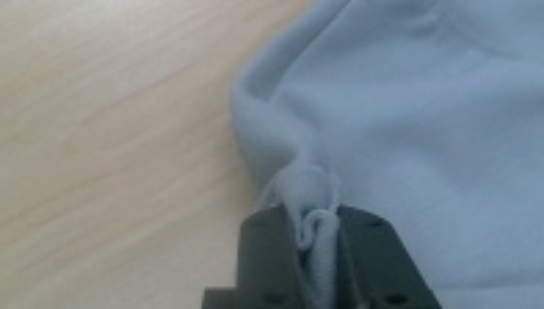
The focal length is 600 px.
Operator: what depth is the point at (62, 73) at
Round it.
Robot: approx. 6 in
Operator: what depth is the point at (454, 26) at
Round it.
Robot: approx. 6 in
Operator: what depth is the point at (509, 128) at
Round it.
Robot: approx. 5 in
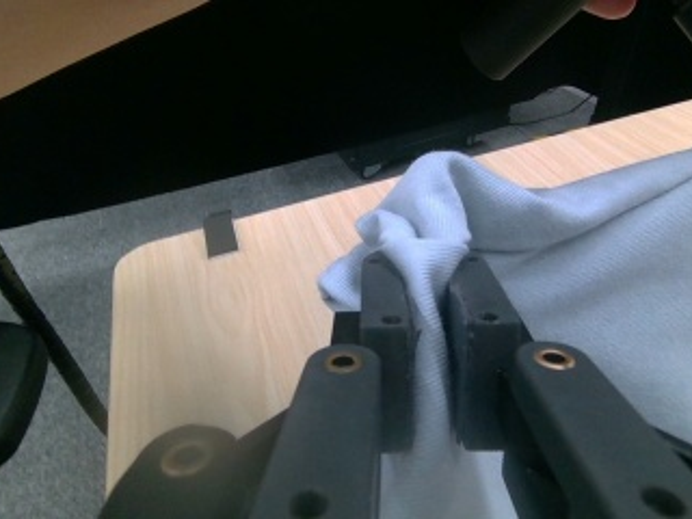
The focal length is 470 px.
Operator: what depth is the point at (72, 414) at
Round it.
Robot: approx. 43 in
Operator: what depth is the point at (117, 215) at
Round it.
Robot: approx. 65 in
Operator: what depth is the point at (269, 176) at
Round it.
Robot: approx. 66 in
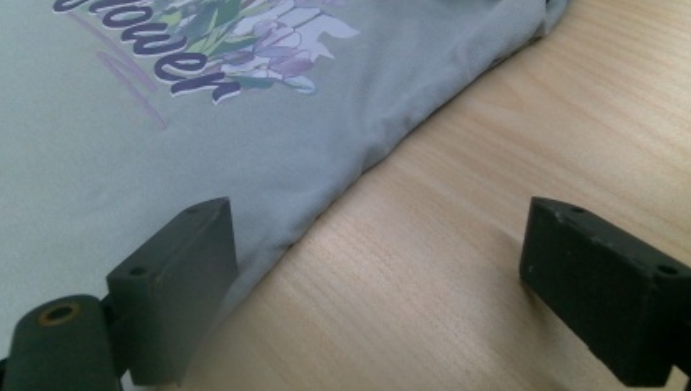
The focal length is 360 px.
Operator: what depth is the shirt located at (162, 154) at
Round it.
Robot: approx. 5 in
Operator: what depth is the point at (188, 40) at
Round it.
Robot: approx. 6 in
Operator: what depth is the point at (76, 343) at
Round it.
Robot: approx. 2 in
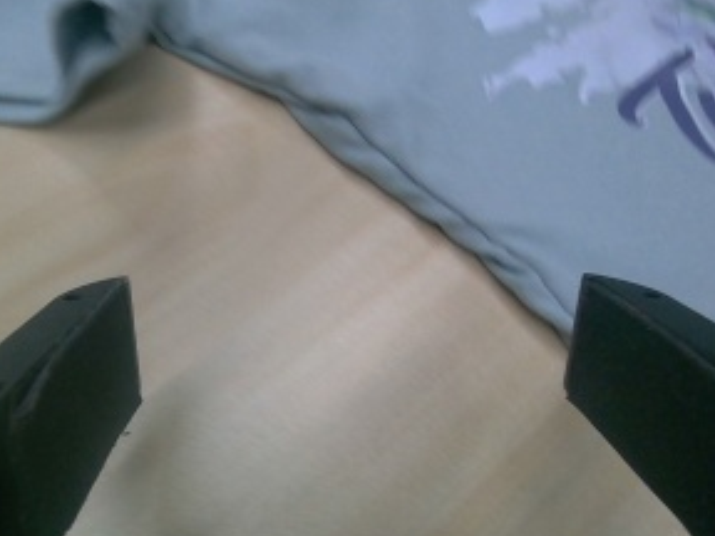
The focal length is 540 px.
Operator: what depth is the point at (713, 43) at
Round it.
Robot: approx. 8 in
Operator: what depth is the point at (386, 410) at
Round it.
Robot: approx. 5 in
Operator: what depth is the point at (614, 455) at
Round it.
Robot: approx. 5 in
